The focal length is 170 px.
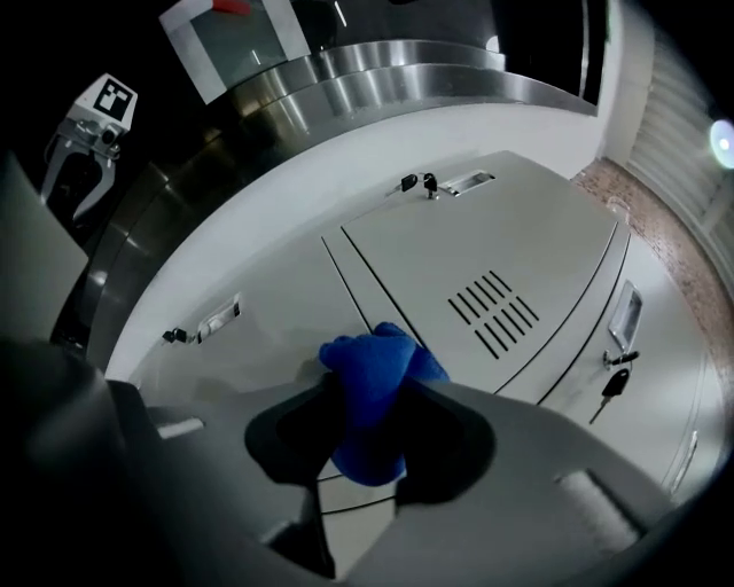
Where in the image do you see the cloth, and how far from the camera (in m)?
(372, 383), 0.076 m

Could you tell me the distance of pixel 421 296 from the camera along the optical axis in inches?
5.97

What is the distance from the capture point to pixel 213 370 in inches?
6.45

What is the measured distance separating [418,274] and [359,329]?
0.252 ft

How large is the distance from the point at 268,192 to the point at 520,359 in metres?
0.37

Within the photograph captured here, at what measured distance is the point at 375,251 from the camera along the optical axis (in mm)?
196

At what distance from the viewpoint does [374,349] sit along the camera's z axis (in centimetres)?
8.8

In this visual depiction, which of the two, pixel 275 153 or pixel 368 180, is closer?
pixel 275 153

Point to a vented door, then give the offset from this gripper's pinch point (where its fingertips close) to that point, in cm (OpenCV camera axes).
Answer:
(494, 251), offset (14.0, -9.5, 4.9)

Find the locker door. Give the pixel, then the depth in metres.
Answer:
[264, 288], 0.216 metres

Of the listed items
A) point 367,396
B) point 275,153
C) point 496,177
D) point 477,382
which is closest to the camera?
point 367,396

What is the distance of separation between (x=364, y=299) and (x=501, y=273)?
13.6cm

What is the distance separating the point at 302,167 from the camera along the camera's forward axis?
231 millimetres

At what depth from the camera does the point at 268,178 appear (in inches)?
8.66

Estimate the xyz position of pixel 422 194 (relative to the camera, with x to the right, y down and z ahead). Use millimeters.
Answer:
(82, -147, 236)

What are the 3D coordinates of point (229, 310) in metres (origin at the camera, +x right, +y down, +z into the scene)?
(-0.204, 0.027, 0.215)

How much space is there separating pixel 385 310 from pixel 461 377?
0.08 m

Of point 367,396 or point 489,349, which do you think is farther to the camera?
point 489,349

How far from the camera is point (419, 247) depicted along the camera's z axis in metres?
0.18

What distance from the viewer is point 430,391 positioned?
0.07 meters
